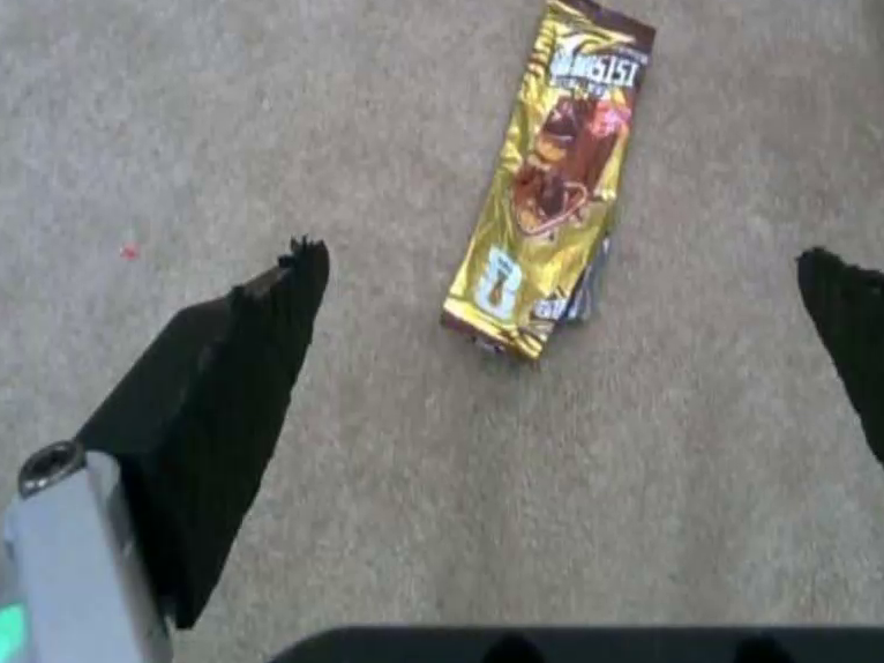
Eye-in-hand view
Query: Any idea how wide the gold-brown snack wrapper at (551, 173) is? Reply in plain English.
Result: Probably around 7.3 centimeters.
